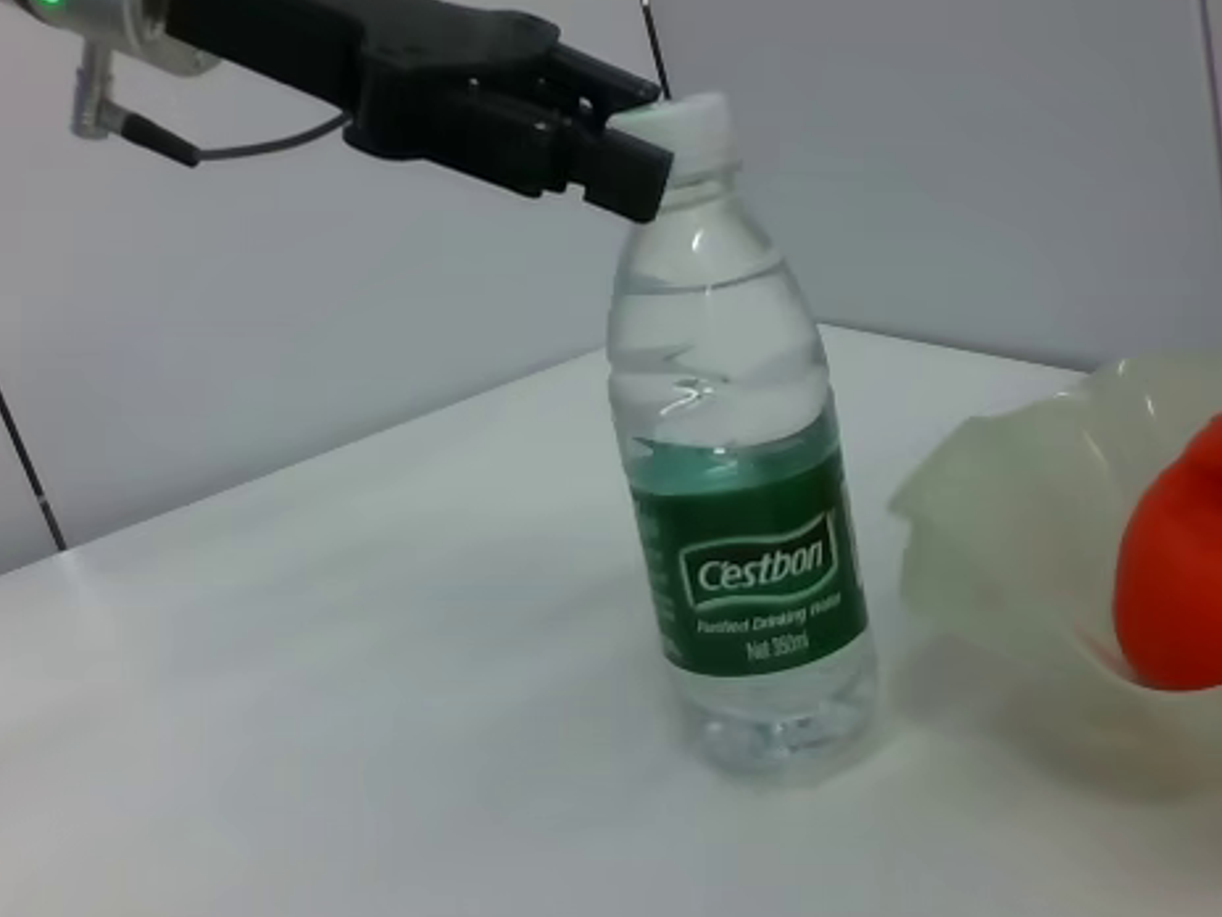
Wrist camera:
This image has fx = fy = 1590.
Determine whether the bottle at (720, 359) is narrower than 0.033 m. No
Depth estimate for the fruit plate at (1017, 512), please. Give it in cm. 48.7 cm
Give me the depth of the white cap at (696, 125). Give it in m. 0.409 m
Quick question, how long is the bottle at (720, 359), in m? 0.186 m
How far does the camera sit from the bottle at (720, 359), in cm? 42.2 cm
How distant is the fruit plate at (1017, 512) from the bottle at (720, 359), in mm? 122 mm
